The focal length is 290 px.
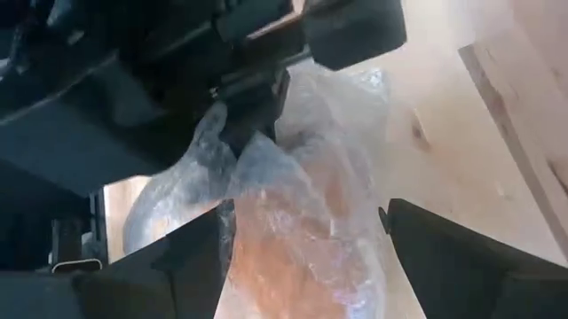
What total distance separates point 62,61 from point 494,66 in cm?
26.4

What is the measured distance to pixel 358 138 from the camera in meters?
0.233

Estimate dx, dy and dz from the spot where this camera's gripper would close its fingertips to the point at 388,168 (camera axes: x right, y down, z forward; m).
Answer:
(0.071, -0.012, 0.116)

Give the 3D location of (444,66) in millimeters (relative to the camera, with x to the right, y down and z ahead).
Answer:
(128, -76, 228)

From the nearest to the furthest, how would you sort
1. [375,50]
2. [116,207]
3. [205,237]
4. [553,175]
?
[205,237] < [375,50] < [553,175] < [116,207]

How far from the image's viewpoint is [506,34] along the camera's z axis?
0.718 ft

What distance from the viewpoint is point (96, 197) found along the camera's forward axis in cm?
31.0

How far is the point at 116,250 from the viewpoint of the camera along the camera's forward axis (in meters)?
0.284

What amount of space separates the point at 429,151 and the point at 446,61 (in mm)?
75

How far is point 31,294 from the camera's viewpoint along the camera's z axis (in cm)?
3.5

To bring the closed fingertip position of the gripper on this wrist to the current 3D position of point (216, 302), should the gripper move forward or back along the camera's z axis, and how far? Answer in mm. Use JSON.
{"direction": "back", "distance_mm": 26}

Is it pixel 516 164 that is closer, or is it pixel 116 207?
pixel 516 164

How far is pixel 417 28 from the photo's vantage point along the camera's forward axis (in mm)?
241

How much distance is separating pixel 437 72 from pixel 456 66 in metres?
0.014

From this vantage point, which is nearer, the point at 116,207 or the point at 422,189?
the point at 422,189

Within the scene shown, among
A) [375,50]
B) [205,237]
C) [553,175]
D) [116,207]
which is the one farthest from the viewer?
[116,207]

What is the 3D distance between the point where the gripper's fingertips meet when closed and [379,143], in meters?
0.142

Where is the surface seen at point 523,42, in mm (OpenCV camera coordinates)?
(179, -89, 214)

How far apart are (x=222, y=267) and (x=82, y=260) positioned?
24.6 centimetres

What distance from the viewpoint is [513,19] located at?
0.720ft

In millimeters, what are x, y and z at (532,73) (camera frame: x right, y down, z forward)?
(181, -63, 208)

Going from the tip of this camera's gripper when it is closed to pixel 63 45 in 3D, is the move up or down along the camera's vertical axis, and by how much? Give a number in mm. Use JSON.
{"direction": "up", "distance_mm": 49}

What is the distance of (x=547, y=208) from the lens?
0.188 m

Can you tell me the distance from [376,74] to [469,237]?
196mm

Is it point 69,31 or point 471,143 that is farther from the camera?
point 471,143

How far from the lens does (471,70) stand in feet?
0.725

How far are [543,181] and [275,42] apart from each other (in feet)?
0.664
